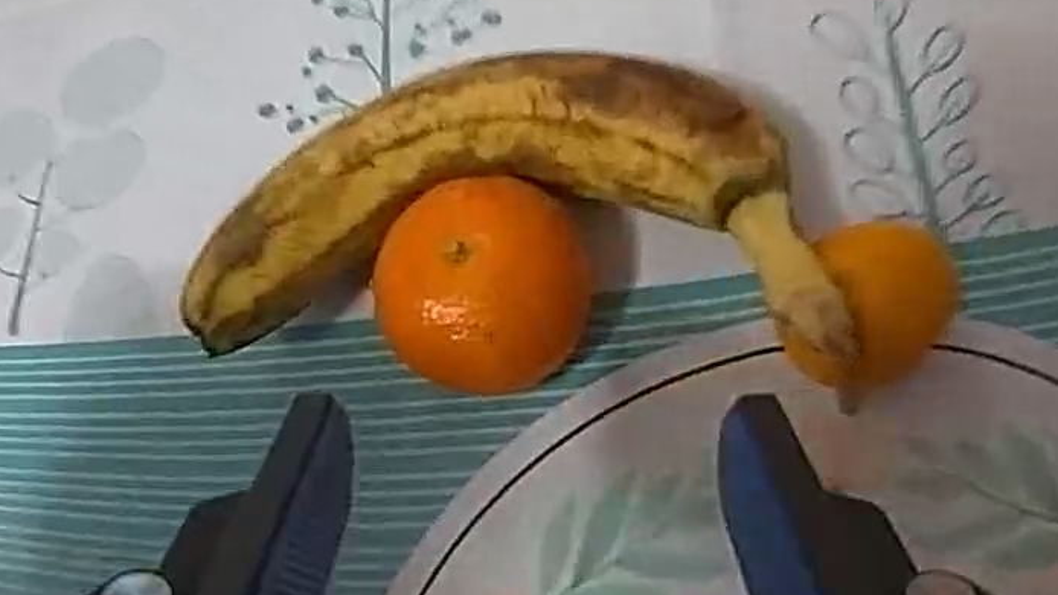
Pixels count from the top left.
### If the small orange fruit at (889,298) were moved halfway toward the larger orange at (480,281), would it then be left of the larger orange at (480,281) in the camera's view?
No.

### Dragging a cursor across the photo from the right edge to the left edge, which would it pass first, the larger orange at (480,281) or the small orange fruit at (889,298)?
The small orange fruit.

